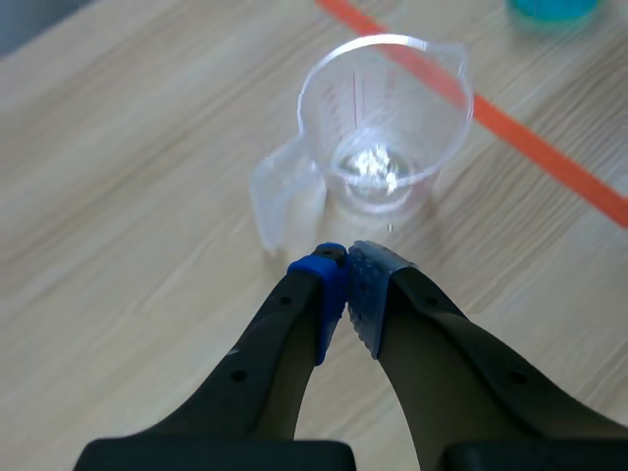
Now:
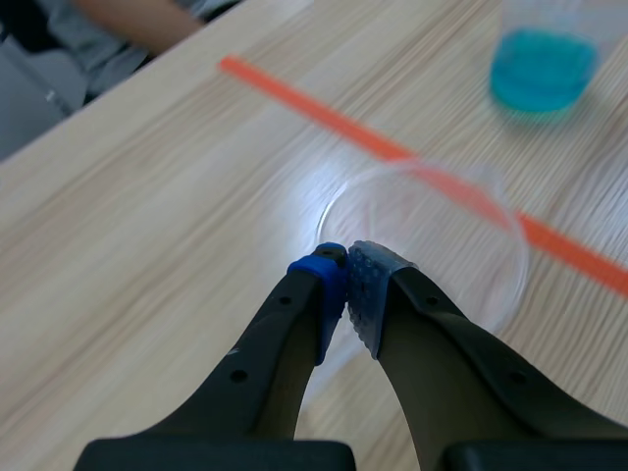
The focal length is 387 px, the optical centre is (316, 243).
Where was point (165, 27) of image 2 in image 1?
out of view
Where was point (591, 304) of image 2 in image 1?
[545, 199]
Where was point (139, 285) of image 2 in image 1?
[159, 142]
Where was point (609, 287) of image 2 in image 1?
[566, 186]
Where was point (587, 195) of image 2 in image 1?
[573, 106]
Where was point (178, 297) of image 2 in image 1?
[190, 155]
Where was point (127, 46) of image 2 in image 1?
out of view
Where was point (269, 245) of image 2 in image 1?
[272, 120]
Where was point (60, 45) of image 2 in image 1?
out of view
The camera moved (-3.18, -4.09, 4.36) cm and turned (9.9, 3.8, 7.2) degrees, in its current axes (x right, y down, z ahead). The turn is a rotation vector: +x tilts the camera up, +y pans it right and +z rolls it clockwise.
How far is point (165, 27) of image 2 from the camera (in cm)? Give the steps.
Match in image 1: out of view, so can't triangulate
Depth by eye ≈ 55.1 cm
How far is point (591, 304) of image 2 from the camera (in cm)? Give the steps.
Match in image 1: (545, 199)
Lens distortion: small
Without the rotation = (545, 199) rotated by (-9.9, -3.8, -7.2) degrees = (507, 241)
Parallax in x = 507 - 591 = -84 px
Pixels from centre = 507 - 316 = 191 px
Depth = (focal length * move right - pixels from centre * move ahead) / parallax = (387 * (-3.18) - 191 * 4.36) / (-84) = (-1230.66 - 832.76) / (-84) = -2063.42 / (-84) = 24.6 cm
